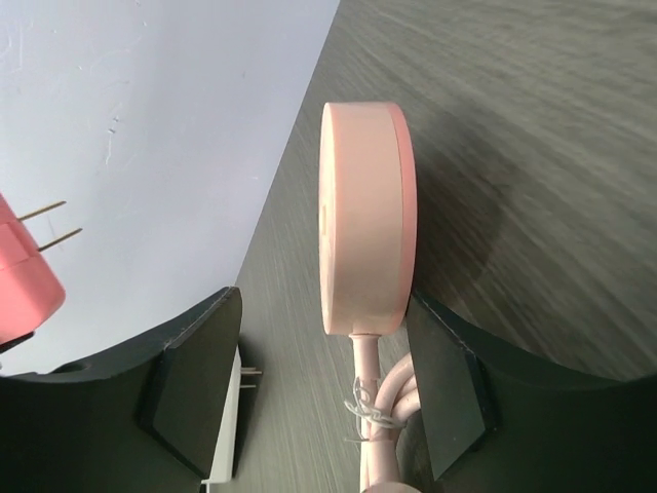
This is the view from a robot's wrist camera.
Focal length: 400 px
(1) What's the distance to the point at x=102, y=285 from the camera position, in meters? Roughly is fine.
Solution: 0.54 meters.
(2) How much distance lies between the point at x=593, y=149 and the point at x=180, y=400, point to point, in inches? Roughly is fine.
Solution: 5 inches.
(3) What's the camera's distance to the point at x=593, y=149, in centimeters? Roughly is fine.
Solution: 12 centimeters.
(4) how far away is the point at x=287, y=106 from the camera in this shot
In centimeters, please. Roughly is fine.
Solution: 44 centimeters.
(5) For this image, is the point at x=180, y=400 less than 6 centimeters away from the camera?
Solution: No.
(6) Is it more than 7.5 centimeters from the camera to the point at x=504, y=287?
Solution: Yes.
